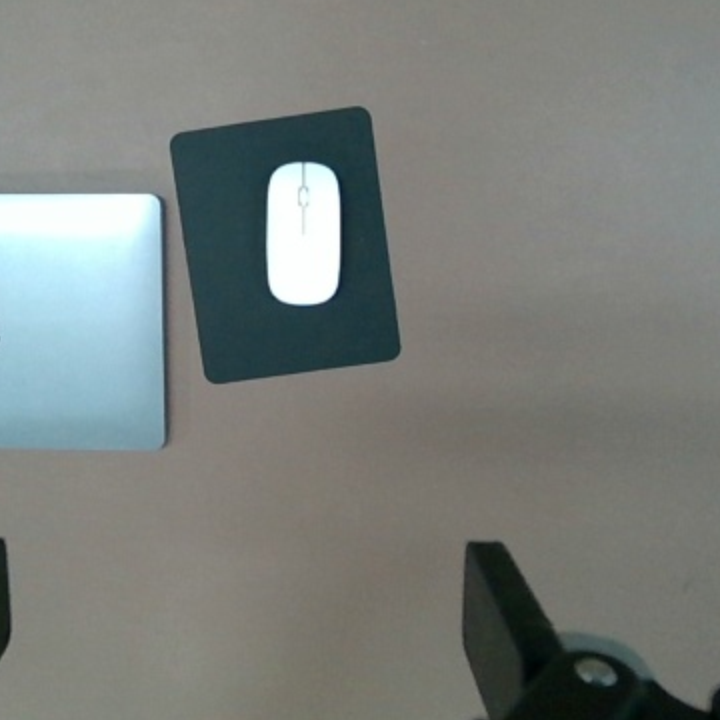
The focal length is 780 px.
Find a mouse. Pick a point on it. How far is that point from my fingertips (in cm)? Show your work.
Where the fingertips would meet: at (235, 581), depth ≈ 16.4 cm
Mouse: at (303, 211), depth ≈ 61.1 cm
Forward = object depth - fingertip depth = 61.1 - 16.4 = 44.7 cm
Right of the fingertips ≈ 2.5 cm
Down from the fingertips ≈ -12.3 cm
Straight-line distance = √(forward² + right² + down²) = √(44.7² + 2.5² + (-12.3)²) = 46.4 cm
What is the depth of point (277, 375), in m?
0.645
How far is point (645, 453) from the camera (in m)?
0.646
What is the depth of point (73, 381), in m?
0.641
